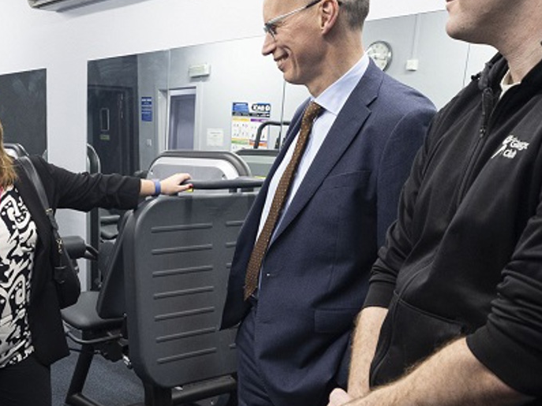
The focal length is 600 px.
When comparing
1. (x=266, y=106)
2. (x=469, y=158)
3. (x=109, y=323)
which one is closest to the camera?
(x=469, y=158)

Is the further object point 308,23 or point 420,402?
point 308,23

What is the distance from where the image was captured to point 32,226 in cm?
176

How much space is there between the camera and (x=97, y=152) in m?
4.37

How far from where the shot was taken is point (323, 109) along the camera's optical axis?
5.20 feet

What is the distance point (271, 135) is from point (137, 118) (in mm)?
1184

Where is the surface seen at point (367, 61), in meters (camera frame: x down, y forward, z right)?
(-0.35, 1.60, 0.22)

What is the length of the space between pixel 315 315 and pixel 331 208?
0.80 feet

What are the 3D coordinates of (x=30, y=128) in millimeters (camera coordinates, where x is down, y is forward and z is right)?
(-667, 4970, -2083)

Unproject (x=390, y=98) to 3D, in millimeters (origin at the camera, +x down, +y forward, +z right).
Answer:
(-232, 1480, 255)

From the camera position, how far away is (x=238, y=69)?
3438 millimetres

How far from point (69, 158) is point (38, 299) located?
10.0 ft

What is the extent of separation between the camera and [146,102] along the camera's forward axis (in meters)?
3.98

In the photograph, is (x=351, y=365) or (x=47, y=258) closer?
(x=351, y=365)

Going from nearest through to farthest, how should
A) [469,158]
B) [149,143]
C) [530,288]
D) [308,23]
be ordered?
[530,288] < [469,158] < [308,23] < [149,143]

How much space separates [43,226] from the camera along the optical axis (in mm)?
1780

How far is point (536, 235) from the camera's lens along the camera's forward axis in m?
0.80

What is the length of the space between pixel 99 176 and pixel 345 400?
1416 mm

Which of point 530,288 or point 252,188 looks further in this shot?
point 252,188

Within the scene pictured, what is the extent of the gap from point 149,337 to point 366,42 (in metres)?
1.72

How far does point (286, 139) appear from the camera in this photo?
166 cm

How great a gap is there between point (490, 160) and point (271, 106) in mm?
2482

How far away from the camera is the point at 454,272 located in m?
0.90
